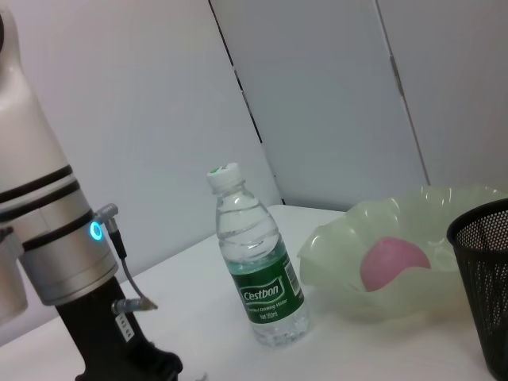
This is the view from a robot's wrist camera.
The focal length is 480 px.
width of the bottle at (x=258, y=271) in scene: 0.059 m
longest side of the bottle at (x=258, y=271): 0.180 m
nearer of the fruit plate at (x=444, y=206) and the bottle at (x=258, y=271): The bottle
